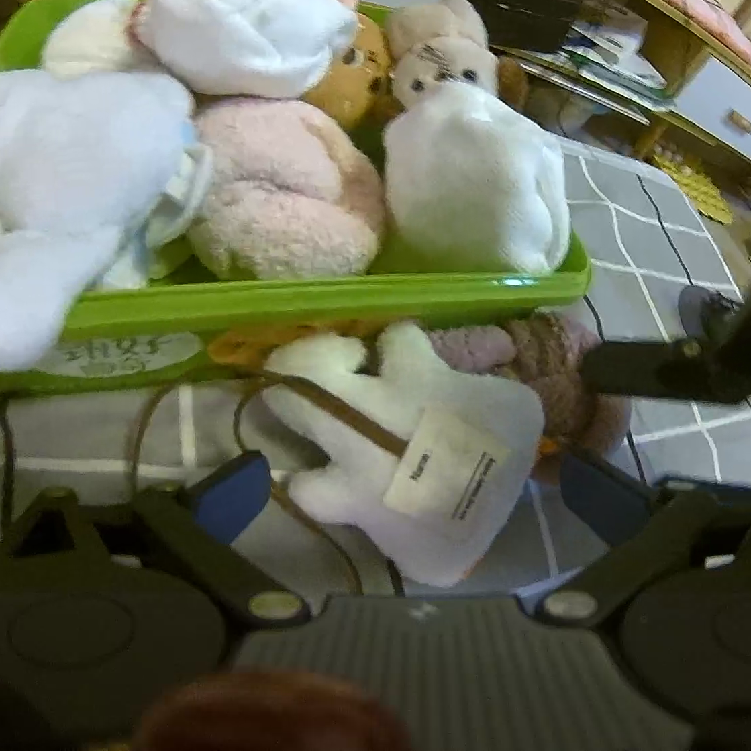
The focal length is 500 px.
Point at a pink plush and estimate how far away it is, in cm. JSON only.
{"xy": [293, 204], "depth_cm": 16.0}
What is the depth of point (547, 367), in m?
0.181
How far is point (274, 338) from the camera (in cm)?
15.7
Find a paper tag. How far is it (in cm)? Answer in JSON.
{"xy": [445, 473], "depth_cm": 15.2}
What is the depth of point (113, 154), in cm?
10.4
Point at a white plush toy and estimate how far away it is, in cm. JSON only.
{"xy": [476, 198], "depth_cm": 16.6}
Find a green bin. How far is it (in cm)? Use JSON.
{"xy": [143, 319], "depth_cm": 11.2}
